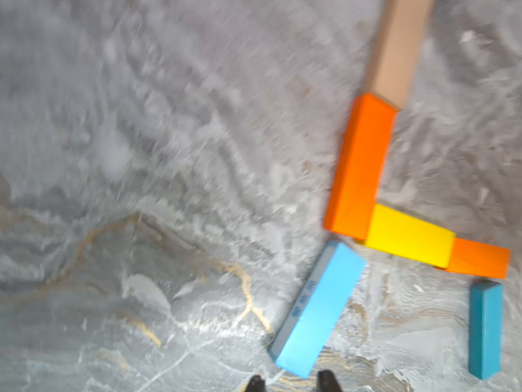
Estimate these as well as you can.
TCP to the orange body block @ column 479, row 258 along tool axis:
14.3 cm.
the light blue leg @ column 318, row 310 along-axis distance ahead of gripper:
7.4 cm.
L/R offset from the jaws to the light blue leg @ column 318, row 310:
Right: 1.7 cm.
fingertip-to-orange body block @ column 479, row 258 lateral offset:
Right: 17.1 cm.
